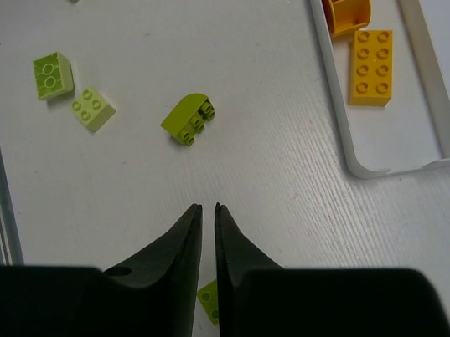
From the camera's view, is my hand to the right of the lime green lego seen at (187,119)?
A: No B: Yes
B
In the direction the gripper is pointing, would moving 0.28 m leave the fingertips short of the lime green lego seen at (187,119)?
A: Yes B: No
B
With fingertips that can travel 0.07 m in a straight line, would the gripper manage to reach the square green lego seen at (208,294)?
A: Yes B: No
B
